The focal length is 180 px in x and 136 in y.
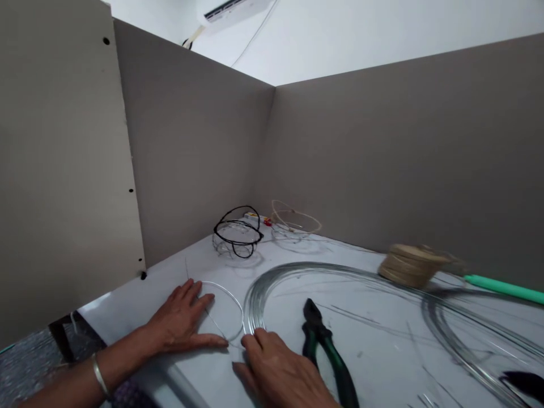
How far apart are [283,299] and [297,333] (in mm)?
73

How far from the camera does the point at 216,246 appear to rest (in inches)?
21.63

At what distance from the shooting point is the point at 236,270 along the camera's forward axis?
0.49 meters

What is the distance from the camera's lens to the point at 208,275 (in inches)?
17.22

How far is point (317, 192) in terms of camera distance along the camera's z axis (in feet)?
2.90

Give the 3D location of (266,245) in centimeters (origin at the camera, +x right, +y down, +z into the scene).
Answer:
(-1.8, 18.1, 66.0)

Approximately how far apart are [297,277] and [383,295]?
0.556 feet

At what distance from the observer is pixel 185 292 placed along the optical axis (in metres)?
0.35

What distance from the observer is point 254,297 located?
42.7cm

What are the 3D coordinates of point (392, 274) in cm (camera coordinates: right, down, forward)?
(25.0, 22.3, 62.6)

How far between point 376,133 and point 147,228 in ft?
3.23

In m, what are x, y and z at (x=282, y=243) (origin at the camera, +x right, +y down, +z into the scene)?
(0.028, 0.175, 0.699)

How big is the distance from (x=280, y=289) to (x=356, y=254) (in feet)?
1.07

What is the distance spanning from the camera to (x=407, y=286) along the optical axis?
0.63 metres

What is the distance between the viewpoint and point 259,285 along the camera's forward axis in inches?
18.36

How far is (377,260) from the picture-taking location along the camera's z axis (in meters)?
0.72
